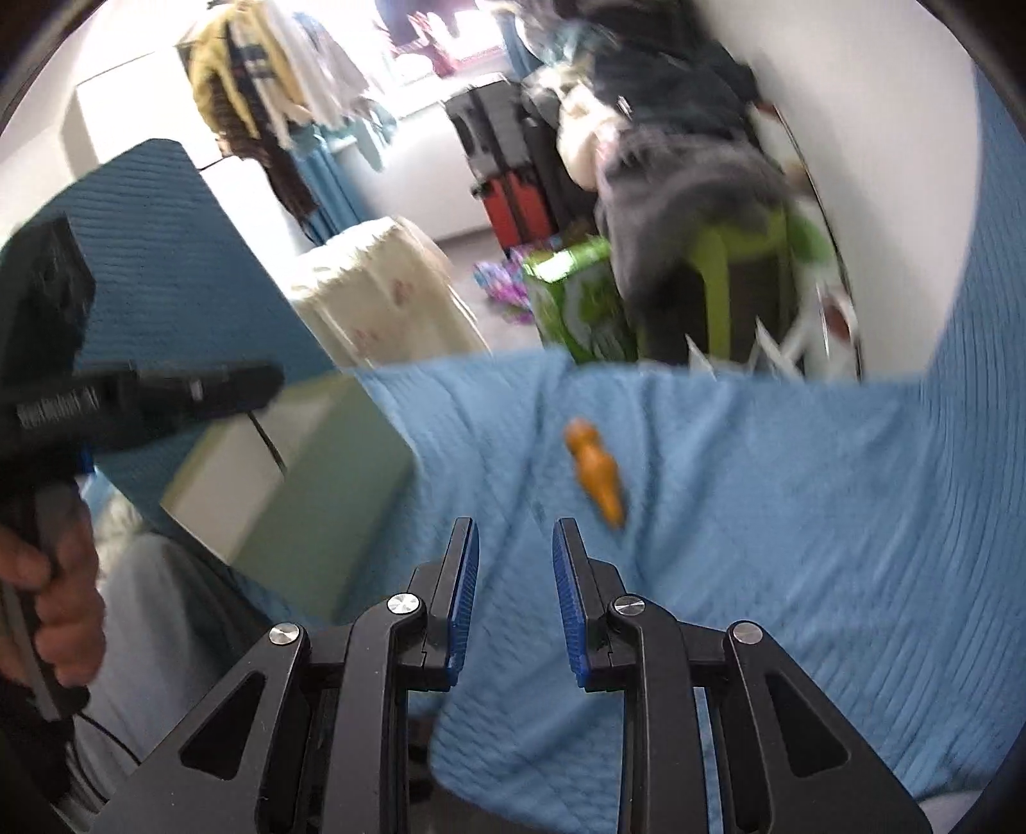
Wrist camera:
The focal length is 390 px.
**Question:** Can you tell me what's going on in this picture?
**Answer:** A black gripper points toward an orange object on a blue cloth, with a person's hand holding another black device at the left and a cluttered room with clothes and suitcases behind.

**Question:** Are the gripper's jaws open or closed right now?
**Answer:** The gripper's jaws are open, with a gap between them.

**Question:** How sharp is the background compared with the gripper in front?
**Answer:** Blurry background, sharp gripper.

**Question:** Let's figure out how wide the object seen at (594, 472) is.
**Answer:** 3.0 centimetres

